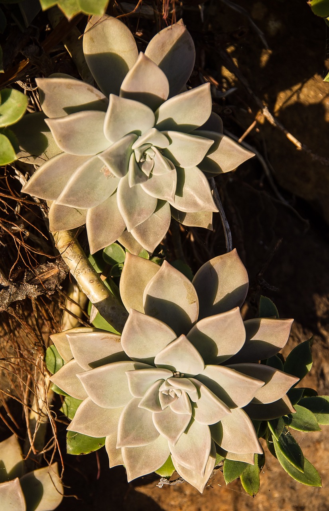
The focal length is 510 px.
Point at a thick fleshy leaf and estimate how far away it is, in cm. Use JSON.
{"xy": [109, 52], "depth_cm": 20.9}
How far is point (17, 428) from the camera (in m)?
0.311
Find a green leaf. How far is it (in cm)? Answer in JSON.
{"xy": [296, 474], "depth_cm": 24.7}
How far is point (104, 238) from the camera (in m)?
0.222
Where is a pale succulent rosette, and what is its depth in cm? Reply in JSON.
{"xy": [176, 371], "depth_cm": 21.5}
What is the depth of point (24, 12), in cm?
21.0
